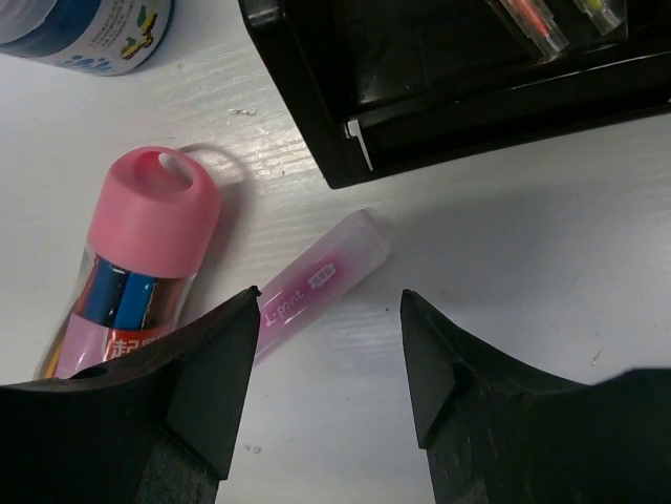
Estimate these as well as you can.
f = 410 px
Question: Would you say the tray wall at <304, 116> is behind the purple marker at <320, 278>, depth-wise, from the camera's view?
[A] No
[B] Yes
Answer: A

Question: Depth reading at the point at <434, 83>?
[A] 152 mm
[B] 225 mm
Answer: A

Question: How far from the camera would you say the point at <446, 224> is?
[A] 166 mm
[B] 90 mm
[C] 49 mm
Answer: A

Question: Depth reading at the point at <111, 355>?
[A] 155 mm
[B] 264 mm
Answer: A

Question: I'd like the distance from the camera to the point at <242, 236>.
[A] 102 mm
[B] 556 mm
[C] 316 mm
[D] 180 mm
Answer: D

